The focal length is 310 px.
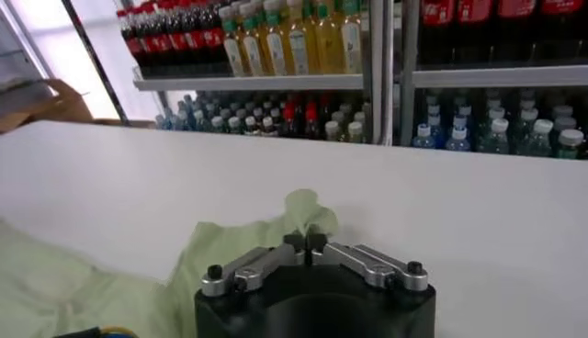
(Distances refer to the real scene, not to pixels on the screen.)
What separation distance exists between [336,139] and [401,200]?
639 millimetres

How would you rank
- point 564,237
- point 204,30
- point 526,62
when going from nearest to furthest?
point 564,237 → point 526,62 → point 204,30

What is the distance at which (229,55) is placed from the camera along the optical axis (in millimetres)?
908

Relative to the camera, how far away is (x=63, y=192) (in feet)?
1.245

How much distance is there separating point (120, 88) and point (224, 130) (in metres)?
1.565

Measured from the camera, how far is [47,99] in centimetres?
249.8

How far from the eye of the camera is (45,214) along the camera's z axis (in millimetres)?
345

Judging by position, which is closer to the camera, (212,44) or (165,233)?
(165,233)

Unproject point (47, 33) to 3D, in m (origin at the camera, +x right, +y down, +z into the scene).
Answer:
(-1.826, -1.015, 2.208)

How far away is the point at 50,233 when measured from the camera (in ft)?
1.027

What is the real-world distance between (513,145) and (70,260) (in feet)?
2.853

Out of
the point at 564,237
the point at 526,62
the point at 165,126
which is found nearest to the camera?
the point at 564,237

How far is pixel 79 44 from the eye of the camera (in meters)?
2.133

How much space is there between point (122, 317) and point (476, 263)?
249mm

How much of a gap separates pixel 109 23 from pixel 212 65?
144.8 centimetres

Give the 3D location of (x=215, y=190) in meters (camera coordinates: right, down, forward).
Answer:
(-0.088, 0.019, 0.326)

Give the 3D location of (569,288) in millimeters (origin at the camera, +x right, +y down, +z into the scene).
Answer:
(162, 69, 180)

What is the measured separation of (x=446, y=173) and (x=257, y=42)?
0.715m

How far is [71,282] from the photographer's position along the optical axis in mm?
252

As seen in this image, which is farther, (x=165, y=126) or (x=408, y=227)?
(x=165, y=126)

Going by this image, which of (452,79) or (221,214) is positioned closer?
(221,214)

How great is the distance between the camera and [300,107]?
97.1cm

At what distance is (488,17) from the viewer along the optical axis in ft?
2.015
